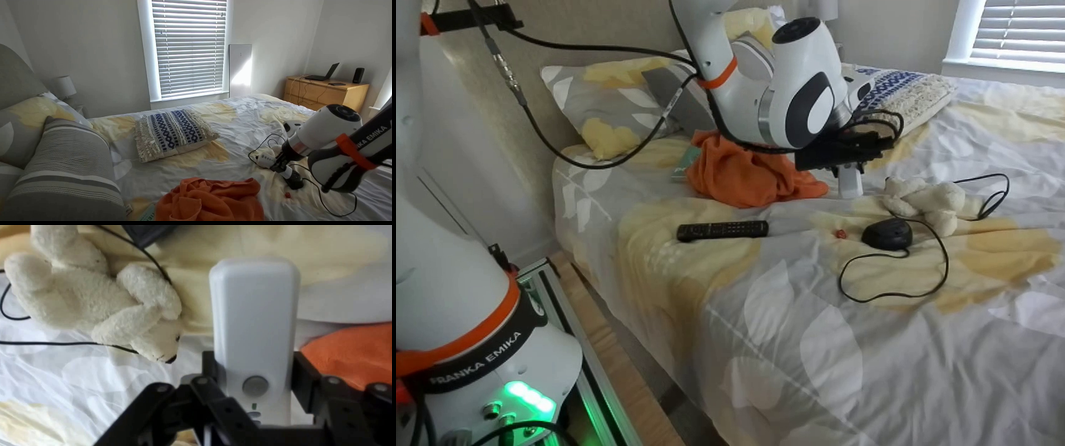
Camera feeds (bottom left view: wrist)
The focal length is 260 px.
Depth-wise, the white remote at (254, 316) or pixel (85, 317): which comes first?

white remote at (254, 316)

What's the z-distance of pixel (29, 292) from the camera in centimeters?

23.7

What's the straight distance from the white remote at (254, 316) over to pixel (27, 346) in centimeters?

47.9

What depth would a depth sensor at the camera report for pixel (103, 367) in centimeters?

45.1

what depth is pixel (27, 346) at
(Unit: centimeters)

47.4

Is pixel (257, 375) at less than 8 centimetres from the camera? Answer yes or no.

no

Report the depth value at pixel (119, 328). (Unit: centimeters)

25.0

